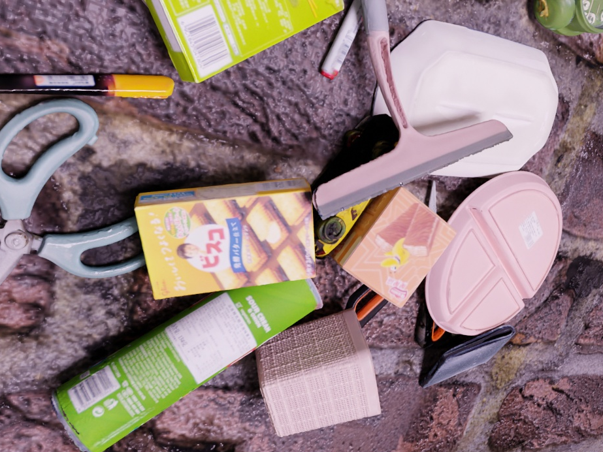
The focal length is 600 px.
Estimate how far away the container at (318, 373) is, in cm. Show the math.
Opposite edges: (259, 386), (371, 359)
True size ≈ 12.0 cm
Size in pixels = √((371 − 259)² + (386 − 359)²) = 115 px
Distance from the camera = focal length × true size / size in pixels = 600 × 12.0 / 115 = 62.6 cm
